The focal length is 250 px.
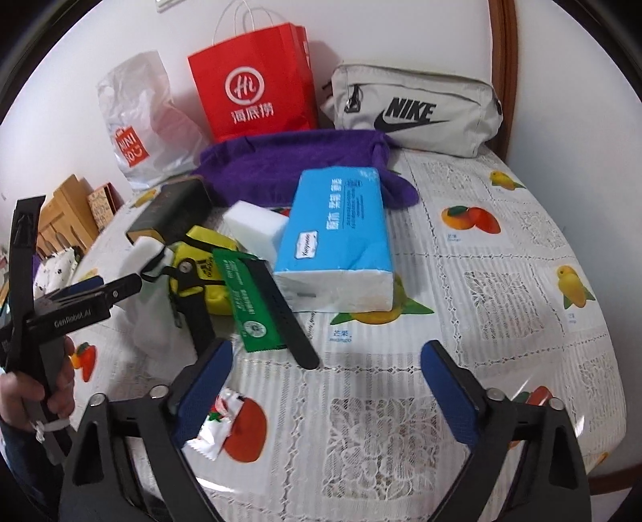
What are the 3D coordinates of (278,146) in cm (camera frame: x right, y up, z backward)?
(-9.9, 26.2, -45.7)

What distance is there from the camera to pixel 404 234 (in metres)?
0.265

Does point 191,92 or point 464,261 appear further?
point 191,92

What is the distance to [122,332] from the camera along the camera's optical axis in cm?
21.7

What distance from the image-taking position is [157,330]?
0.585 ft

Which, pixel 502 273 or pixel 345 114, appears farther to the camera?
pixel 345 114

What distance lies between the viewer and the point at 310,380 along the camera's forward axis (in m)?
0.174

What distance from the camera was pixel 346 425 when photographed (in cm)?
14.8

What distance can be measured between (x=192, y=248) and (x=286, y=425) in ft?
0.601

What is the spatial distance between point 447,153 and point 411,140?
0.247ft

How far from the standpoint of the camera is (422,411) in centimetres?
14.7

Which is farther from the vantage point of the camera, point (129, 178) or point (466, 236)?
point (129, 178)

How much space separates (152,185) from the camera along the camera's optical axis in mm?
471

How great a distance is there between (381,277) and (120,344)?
0.964ft

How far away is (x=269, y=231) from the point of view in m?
0.224

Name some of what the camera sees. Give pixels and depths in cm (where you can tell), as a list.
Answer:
- white lace-patterned tablecloth [502,281]
- blue tissue pack [341,236]: 18.6 cm

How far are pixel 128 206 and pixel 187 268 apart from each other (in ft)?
1.543

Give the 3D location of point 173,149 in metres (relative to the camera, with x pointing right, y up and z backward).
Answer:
(-0.334, 0.268, -0.414)
